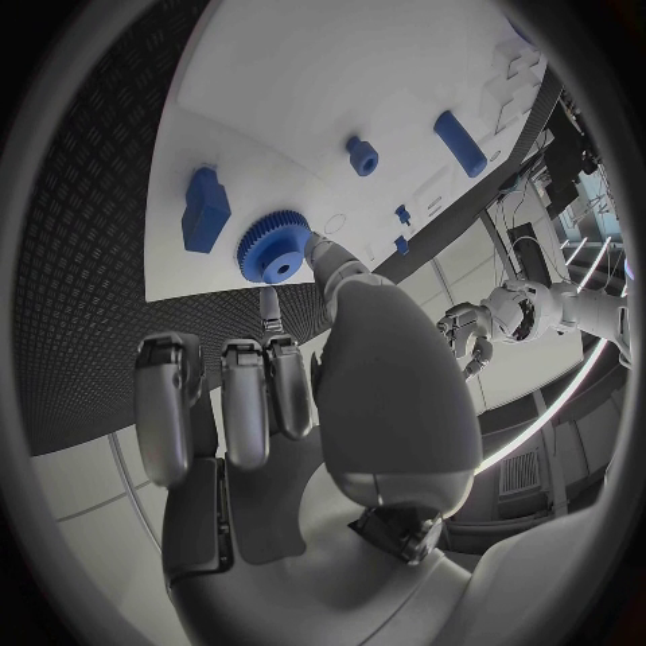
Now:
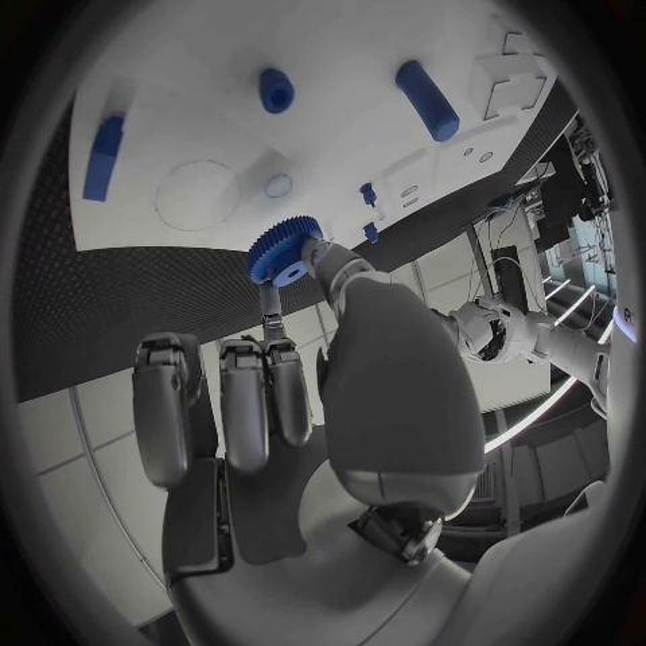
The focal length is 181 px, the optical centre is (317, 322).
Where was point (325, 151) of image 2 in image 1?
[373, 188]
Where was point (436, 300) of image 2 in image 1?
[461, 292]
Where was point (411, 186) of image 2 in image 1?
[436, 198]
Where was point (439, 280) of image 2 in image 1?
[461, 272]
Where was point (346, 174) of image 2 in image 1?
[386, 202]
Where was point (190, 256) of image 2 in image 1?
[249, 294]
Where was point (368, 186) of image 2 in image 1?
[402, 208]
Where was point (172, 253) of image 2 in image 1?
[234, 294]
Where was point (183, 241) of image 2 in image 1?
[247, 282]
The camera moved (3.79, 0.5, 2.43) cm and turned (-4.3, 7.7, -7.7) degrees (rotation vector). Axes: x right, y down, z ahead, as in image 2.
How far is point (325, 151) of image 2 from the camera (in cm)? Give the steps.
In image 1: (373, 188)
Lens distortion: too large to triangulate
Depth ≈ 11.4 cm
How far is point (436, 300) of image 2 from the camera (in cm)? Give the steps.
In image 1: (461, 292)
Lens distortion: too large to triangulate
Depth ≈ 124.9 cm
